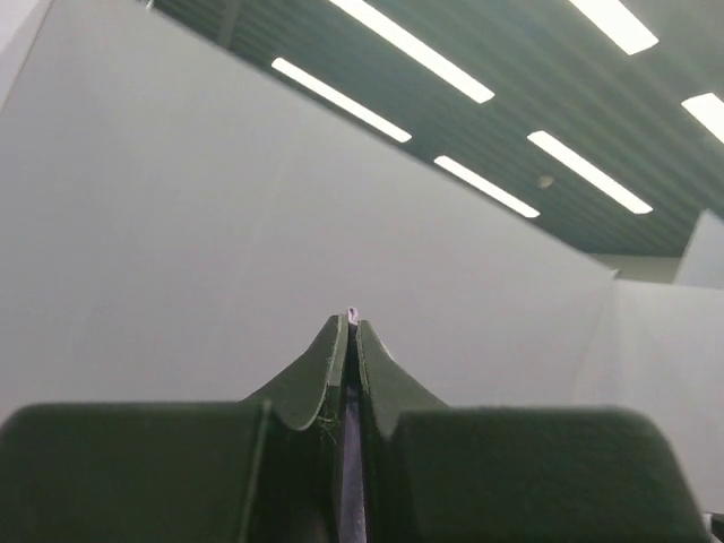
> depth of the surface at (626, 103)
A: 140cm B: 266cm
B: 266cm
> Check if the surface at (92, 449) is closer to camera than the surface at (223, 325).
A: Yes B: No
A: Yes
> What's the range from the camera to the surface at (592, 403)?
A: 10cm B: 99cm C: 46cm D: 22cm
B: 99cm
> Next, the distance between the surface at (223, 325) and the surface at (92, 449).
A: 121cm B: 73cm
B: 73cm
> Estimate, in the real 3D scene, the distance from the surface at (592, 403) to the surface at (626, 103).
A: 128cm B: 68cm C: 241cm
C: 241cm
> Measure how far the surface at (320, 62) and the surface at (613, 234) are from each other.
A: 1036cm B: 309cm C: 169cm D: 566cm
B: 309cm
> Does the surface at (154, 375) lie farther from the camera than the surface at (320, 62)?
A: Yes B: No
B: No
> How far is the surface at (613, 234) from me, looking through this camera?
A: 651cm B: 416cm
B: 416cm
